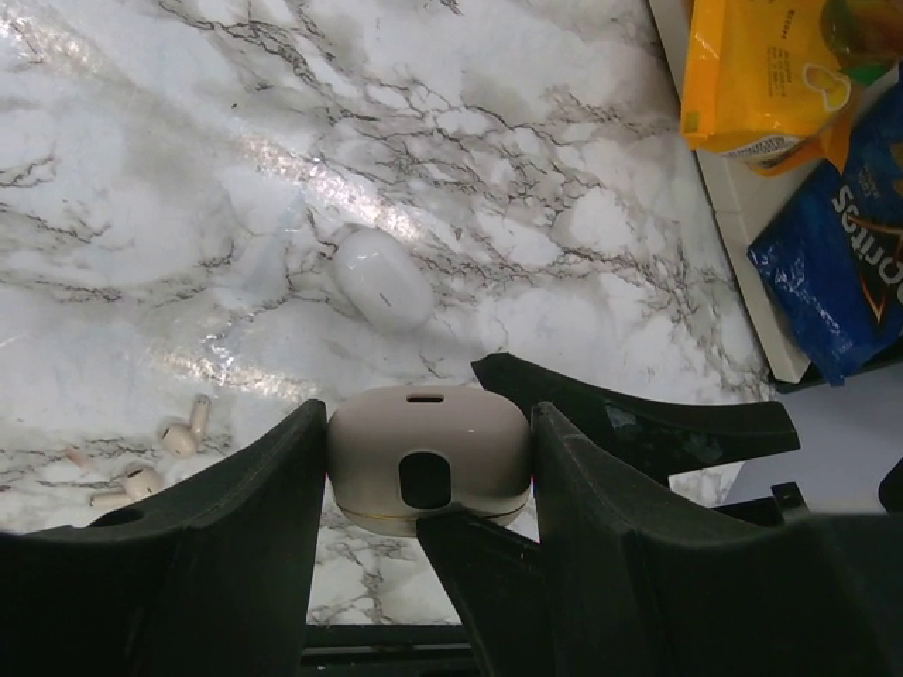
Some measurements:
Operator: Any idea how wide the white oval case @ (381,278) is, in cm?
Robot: around 3.9cm
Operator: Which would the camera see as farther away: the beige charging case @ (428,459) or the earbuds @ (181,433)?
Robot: the earbuds
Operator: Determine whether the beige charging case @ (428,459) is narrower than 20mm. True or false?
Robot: false
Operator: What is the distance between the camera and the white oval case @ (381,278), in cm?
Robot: around 29.1cm
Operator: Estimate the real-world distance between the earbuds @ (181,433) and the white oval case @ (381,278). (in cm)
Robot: around 13.0cm
